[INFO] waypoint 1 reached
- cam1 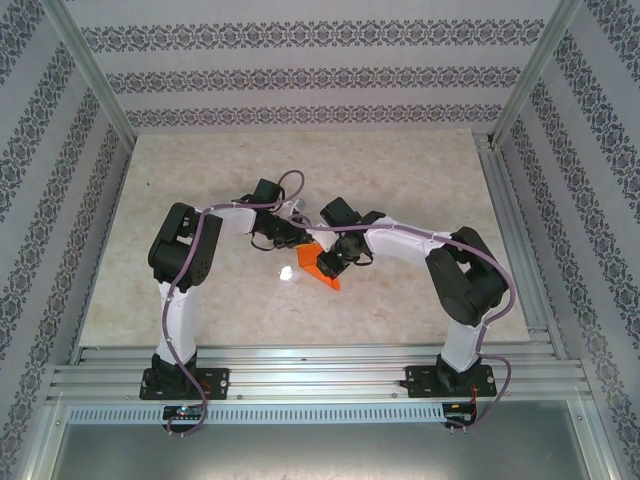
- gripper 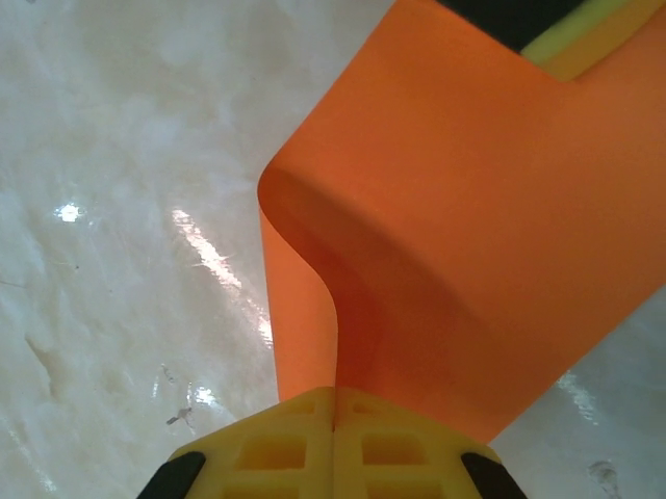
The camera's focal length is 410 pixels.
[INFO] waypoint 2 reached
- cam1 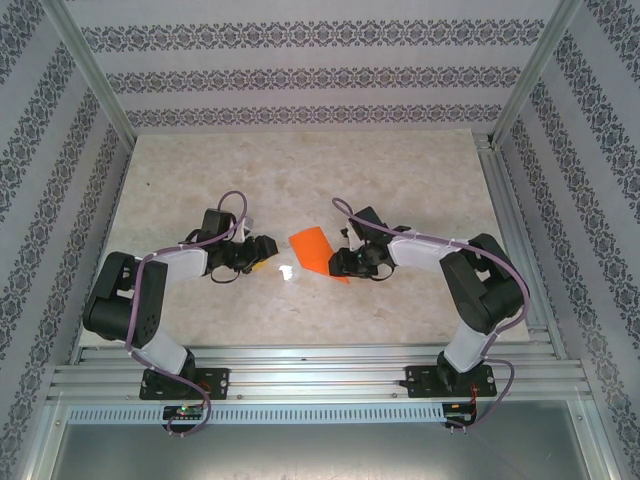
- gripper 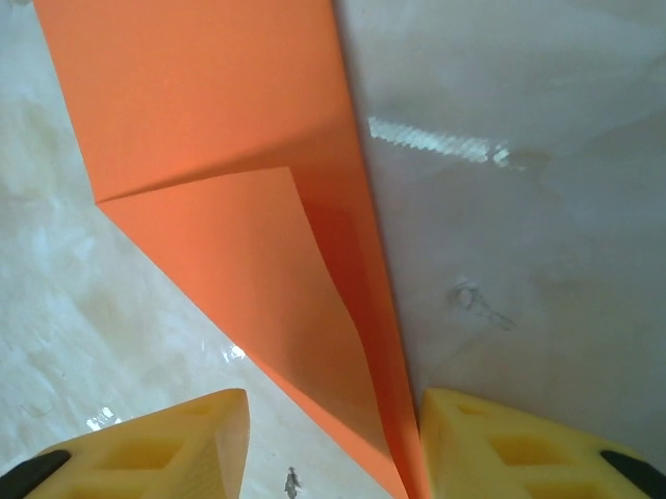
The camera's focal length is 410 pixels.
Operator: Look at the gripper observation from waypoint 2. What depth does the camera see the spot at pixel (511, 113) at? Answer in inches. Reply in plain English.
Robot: About 2.9 inches from the camera.
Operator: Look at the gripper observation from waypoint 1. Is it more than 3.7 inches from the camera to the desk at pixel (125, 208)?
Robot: yes
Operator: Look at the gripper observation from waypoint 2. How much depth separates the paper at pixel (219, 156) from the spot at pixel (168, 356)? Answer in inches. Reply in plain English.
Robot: Roughly 1.2 inches farther from the camera.
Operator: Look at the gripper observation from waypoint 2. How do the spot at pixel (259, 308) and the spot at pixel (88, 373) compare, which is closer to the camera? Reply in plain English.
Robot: The spot at pixel (259, 308) sits closer.
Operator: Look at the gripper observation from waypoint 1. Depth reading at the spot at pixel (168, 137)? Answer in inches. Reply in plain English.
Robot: 5.1 inches, roughly.
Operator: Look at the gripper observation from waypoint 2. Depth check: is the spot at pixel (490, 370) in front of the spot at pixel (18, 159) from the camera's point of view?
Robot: yes
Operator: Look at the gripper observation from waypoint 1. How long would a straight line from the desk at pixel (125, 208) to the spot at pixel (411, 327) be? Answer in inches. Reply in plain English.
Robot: Roughly 4.0 inches in a straight line.
